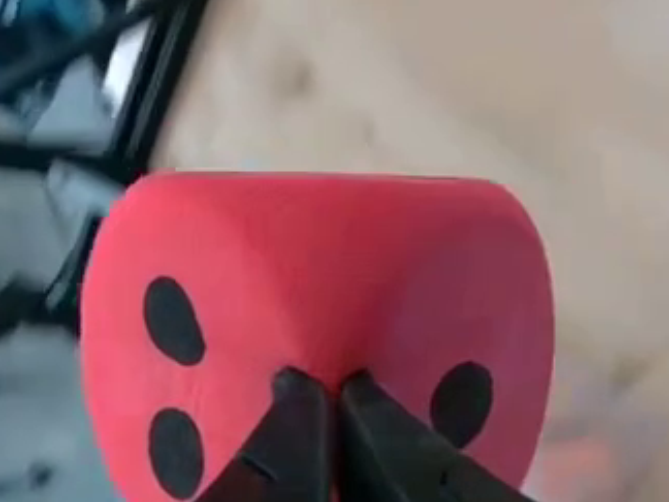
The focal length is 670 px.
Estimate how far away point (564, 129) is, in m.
0.360
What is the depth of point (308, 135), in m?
0.542
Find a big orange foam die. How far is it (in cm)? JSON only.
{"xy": [337, 277], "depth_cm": 11.1}
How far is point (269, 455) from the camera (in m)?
0.075
